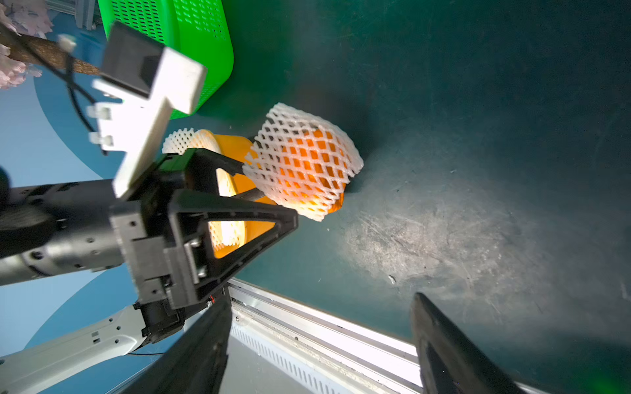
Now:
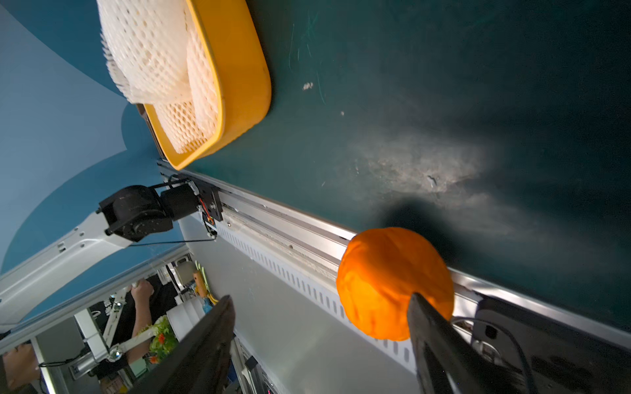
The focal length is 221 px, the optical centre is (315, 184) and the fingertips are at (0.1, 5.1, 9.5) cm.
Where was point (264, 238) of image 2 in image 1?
[271, 331]
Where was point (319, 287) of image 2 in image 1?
[325, 379]
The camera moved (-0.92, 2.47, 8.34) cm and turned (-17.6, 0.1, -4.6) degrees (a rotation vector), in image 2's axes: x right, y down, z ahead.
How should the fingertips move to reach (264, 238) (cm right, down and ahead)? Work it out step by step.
In image 1: (271, 331)
Lens distortion: small
With the camera's turn undone = (271, 331) rotated by (17.6, -0.1, 4.6) degrees = (269, 244)
Shift in y = 244 - 238 = 6 px, too small to triangulate
Depth ~ 34.7 cm
Right of the camera ~ -8.1 cm
Down from the camera ~ 7.8 cm
From the fingertips = (right, down, depth) - fingertips = (-8.1, 7.8, 34.7) - (0.1, 5.1, 9.5) = (-8.2, 2.7, 25.2) cm
Between the fingers? no
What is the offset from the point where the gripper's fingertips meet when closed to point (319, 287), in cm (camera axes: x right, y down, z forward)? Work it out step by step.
In image 1: (325, 379)
Lens distortion: small
With the camera's turn undone = (325, 379) rotated by (17.6, -0.1, 4.6) degrees = (312, 282)
Shift in x = 312 - 319 = -7 px, too small to triangulate
Depth ~ 28.7 cm
Right of the camera ~ 0.5 cm
Down from the camera ~ 12.4 cm
From the fingertips = (right, down, depth) - fingertips = (0.5, 12.4, 28.7) - (0.1, 5.1, 9.5) = (0.4, 7.3, 19.2) cm
Between the fingers? no
